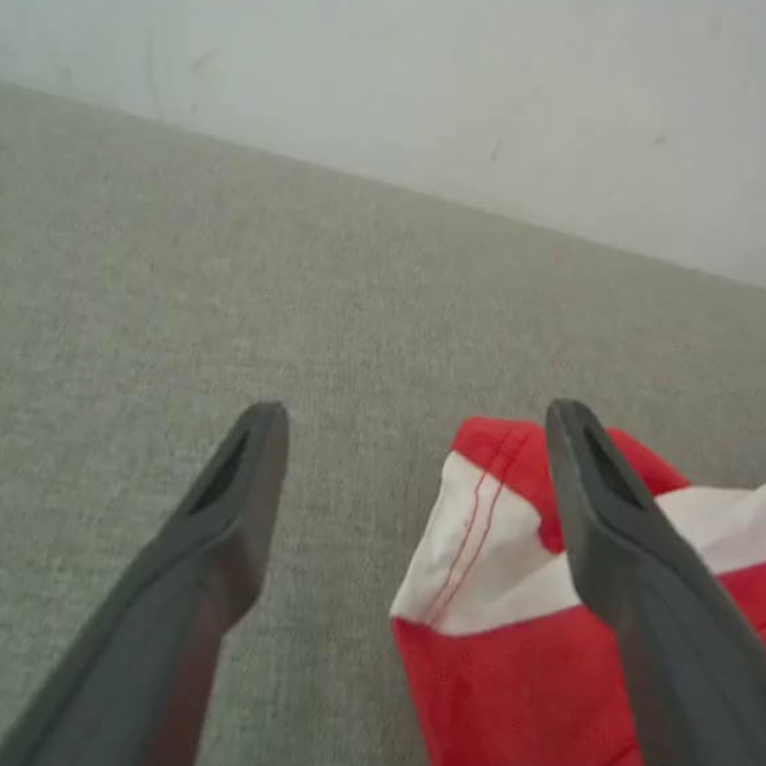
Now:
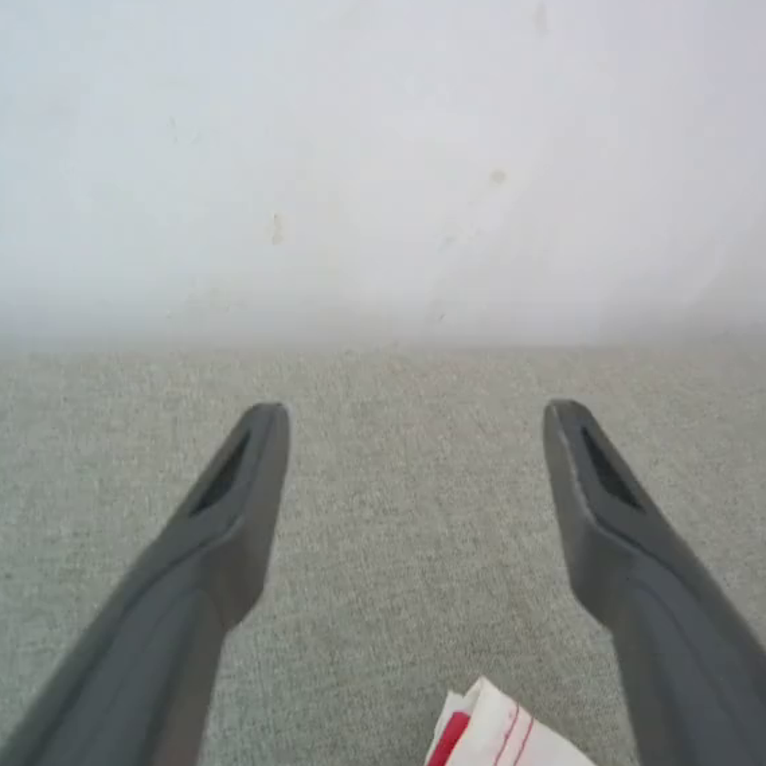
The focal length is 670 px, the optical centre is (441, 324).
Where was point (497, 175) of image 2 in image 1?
[664, 130]
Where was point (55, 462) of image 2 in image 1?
[395, 192]
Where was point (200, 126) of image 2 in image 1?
[471, 55]
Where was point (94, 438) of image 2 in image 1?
[413, 191]
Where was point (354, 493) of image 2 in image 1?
[564, 255]
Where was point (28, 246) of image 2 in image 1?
[334, 124]
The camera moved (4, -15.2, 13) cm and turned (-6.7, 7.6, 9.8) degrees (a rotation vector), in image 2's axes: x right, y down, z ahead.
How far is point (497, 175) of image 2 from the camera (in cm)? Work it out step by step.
In image 1: (664, 130)
Lens distortion: small
Corrected for the turn = (664, 130) rotated by (6.7, -7.6, -9.8) degrees = (534, 21)
Disparity in y = 21 − 175 = -154 px
Pixels from centre = 21 − 324 = -303 px
Depth = (focal length × move down − pixels from centre × move ahead) ÷ disparity = (670 × (-15.2) − (-303) × 13) ÷ (-154) = (-10184 − (-3939)) ÷ (-154) = -6245 ÷ (-154) = 40.6 cm
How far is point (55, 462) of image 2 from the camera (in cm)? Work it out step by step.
In image 1: (395, 192)
Lens distortion: small
Corrected for the turn = (395, 192) rotated by (6.7, -7.6, -9.8) degrees = (272, 123)
Disparity in y = 123 − 462 = -339 px
Pixels from centre = 123 − 324 = -201 px
Depth = (focal length × move down − pixels from centre × move ahead) ÷ disparity = (670 × (-15.2) − (-201) × 13) ÷ (-339) = (-10184 − (-2613)) ÷ (-339) = -7571 ÷ (-339) = 22.3 cm
